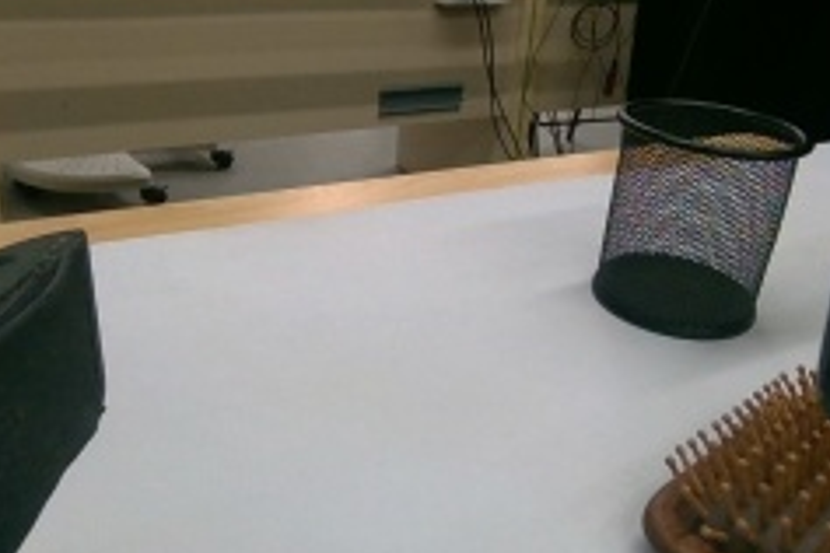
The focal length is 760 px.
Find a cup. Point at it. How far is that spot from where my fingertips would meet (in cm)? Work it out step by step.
Where the fingertips would meet: pixel (444, 260), depth ≈ 11.4 cm
Cup: pixel (705, 169), depth ≈ 33.7 cm
Ahead = object depth - fingertip depth = 33.7 - 11.4 = 22.3 cm
Right of the fingertips ≈ 13.5 cm
Down from the fingertips ≈ -2.5 cm
Straight-line distance = √(ahead² + right² + down²) = √(22.3² + 13.5² + (-2.5)²) = 26.2 cm
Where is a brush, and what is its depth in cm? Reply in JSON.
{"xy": [789, 530], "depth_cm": 21.8}
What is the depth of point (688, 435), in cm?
30.1
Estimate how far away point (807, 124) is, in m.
1.577
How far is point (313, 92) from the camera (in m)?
1.603
